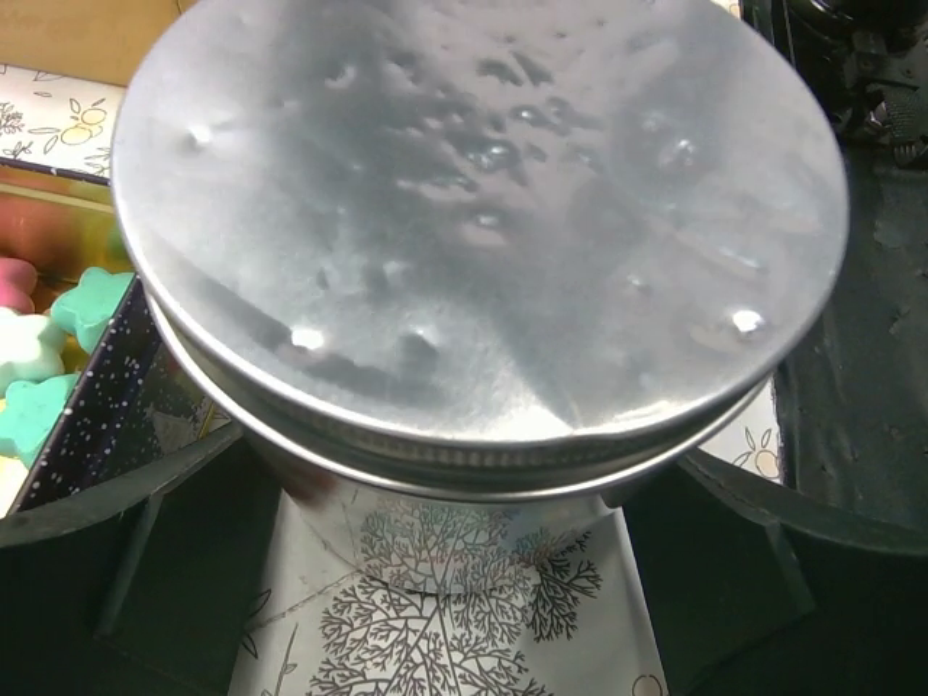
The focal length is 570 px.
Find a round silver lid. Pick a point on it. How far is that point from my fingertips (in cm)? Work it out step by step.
Where the fingertips would meet: at (447, 422), depth ≈ 14.9 cm
Round silver lid: at (500, 224), depth ≈ 6.0 cm
Forward = object depth - fingertip depth = 6.0 - 14.9 = -8.9 cm
Right of the fingertips ≈ 0.6 cm
Down from the fingertips ≈ -3.2 cm
Straight-line distance = √(forward² + right² + down²) = √((-8.9)² + 0.6² + (-3.2)²) = 9.5 cm
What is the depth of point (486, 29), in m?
0.074
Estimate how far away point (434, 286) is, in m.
0.056
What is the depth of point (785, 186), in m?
0.063
